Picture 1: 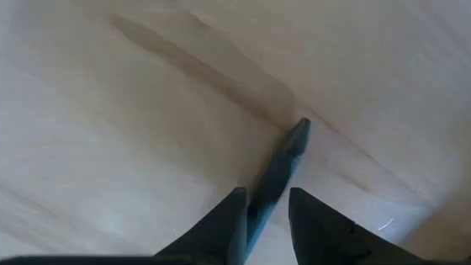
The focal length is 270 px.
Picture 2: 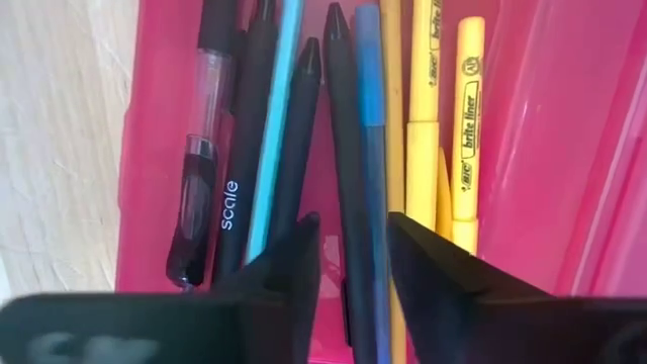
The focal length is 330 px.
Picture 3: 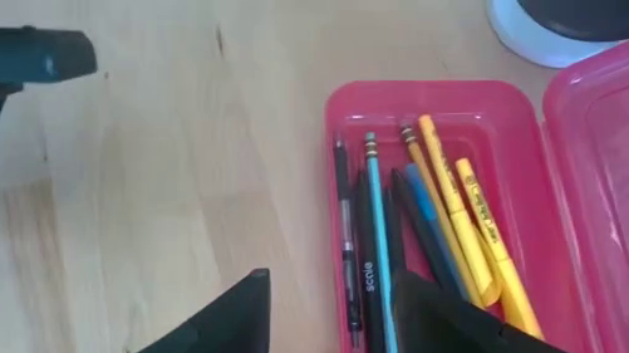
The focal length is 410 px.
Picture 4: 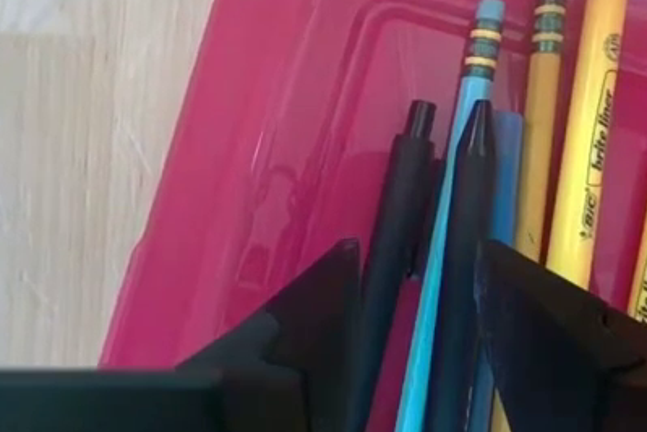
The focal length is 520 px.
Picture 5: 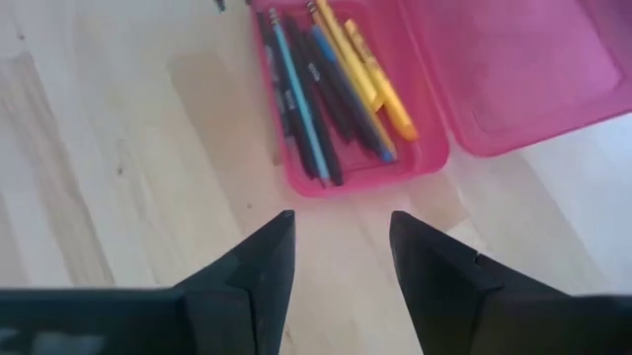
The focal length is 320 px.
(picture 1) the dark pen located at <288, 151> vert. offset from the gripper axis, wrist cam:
19 millimetres up.
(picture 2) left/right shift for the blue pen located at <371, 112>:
7 millimetres right.
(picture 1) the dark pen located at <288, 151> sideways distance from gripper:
7 millimetres right.
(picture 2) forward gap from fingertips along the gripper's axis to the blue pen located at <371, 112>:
21 millimetres.
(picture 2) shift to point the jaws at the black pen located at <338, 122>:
4 millimetres left, 35 millimetres up.
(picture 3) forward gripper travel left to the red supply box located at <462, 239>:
154 millimetres.
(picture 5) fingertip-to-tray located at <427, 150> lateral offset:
98 millimetres right.
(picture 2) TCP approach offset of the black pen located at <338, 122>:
20 millimetres.
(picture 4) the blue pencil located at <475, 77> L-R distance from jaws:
17 millimetres right.
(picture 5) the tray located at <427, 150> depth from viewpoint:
304 millimetres.
